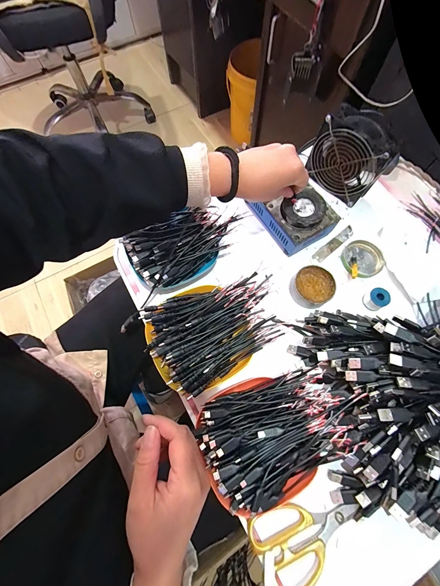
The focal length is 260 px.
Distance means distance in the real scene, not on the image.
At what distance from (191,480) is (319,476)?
213 mm

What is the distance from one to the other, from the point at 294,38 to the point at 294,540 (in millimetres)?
1024

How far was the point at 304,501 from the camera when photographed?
0.32 metres

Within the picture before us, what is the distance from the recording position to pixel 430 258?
40.6 centimetres

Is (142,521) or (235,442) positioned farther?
(235,442)

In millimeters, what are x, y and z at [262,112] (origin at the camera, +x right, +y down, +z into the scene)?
(143, -606, 857)

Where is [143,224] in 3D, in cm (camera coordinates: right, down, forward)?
(-9.6, -8.6, 32.0)

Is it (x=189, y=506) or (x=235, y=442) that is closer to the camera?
(x=189, y=506)

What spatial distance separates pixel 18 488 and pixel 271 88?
1.03 meters

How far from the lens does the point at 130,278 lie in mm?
425

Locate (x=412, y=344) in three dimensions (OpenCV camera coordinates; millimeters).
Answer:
(231, 63, 307)

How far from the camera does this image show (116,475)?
265mm

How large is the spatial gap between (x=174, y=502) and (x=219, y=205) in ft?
1.28

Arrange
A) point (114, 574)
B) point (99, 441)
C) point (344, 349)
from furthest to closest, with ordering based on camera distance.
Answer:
point (344, 349) → point (99, 441) → point (114, 574)

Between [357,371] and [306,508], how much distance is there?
181 millimetres

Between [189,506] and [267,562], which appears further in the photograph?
[267,562]

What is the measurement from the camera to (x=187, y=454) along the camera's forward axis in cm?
23.1

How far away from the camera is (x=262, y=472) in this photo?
0.949 feet

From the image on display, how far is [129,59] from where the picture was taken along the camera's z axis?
1419 millimetres

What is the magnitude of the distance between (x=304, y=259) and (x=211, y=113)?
3.925 ft

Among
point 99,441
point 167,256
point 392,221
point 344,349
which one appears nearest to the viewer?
point 99,441

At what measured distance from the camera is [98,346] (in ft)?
1.50

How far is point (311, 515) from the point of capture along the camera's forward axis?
31.0cm
